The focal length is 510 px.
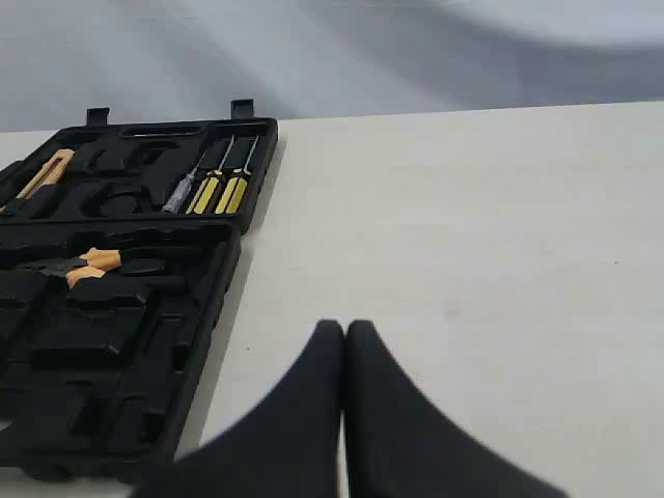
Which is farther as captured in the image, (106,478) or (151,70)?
(151,70)

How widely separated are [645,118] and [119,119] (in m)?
0.81

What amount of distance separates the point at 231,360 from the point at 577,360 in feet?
0.69

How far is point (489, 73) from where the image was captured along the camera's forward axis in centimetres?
82.2

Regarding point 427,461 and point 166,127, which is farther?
point 166,127

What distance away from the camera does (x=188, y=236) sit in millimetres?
399

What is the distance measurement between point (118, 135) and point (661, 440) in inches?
20.68

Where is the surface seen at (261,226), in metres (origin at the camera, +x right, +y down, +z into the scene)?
(-0.061, -0.001, 0.451)

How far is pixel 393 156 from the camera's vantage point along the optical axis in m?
0.53

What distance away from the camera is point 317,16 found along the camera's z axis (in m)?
0.81

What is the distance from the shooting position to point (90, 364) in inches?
12.38

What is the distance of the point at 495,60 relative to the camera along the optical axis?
81.0 centimetres

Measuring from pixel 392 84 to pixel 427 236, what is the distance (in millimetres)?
505

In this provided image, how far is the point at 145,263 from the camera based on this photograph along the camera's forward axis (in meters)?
0.38

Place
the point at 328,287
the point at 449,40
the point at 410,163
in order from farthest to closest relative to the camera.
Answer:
1. the point at 449,40
2. the point at 410,163
3. the point at 328,287

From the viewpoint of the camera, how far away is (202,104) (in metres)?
0.91

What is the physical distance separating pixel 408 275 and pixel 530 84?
576 millimetres

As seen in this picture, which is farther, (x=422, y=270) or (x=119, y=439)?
(x=422, y=270)

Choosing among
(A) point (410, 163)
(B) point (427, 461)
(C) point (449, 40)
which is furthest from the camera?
(C) point (449, 40)

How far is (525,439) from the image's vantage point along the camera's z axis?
0.875 ft

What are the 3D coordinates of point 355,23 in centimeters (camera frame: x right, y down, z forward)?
(3.9, -32.1, 80.8)

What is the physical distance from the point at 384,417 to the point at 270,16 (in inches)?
32.73

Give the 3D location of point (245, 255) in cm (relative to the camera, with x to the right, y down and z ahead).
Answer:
(-7.0, 2.3, 41.8)
